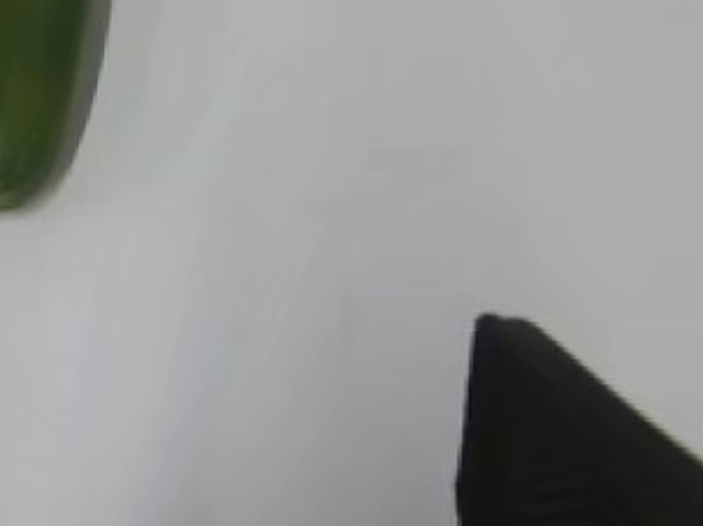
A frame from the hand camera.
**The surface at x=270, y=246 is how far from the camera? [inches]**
15.2 inches.

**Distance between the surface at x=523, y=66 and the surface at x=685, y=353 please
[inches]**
4.8 inches.

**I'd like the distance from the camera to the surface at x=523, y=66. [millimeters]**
436 millimeters.

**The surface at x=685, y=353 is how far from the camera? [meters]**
0.387 meters.

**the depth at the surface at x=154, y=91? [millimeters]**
411 millimeters.

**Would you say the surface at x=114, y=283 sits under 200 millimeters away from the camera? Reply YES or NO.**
NO.

